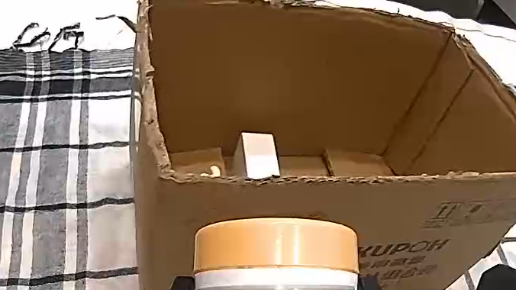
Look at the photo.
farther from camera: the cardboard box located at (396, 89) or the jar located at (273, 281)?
The cardboard box
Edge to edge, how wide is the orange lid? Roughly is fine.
Roughly 1 cm
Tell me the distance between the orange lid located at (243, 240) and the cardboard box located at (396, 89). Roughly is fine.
Roughly 30 cm
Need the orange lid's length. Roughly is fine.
Roughly 4 cm
